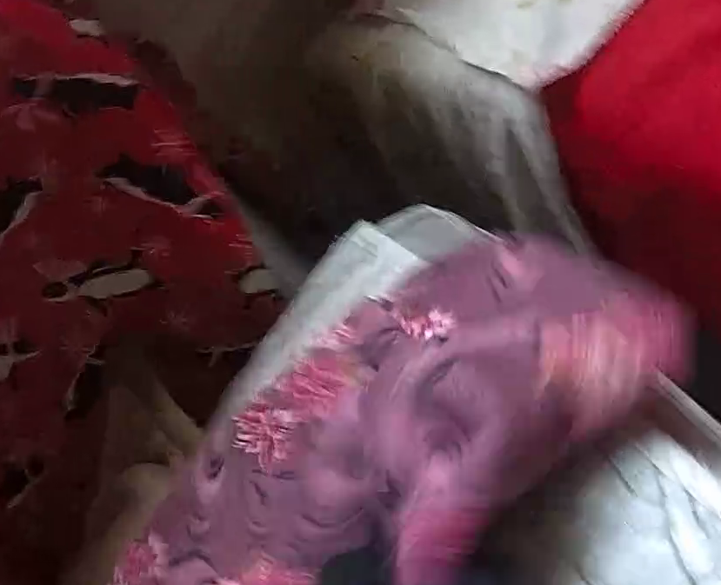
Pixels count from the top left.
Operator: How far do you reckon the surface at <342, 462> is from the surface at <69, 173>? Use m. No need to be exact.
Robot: 0.17
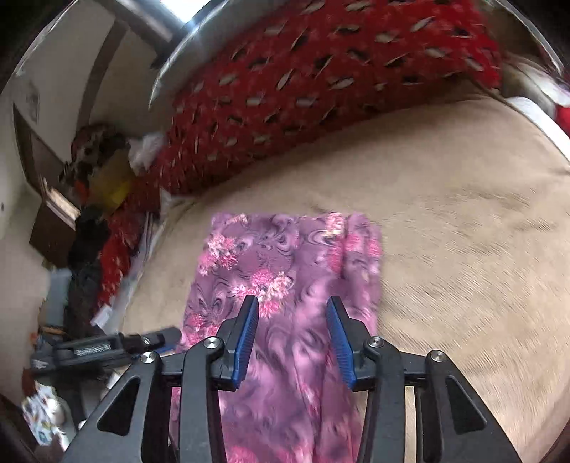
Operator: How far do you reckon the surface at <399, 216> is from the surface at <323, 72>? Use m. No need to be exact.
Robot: 0.30
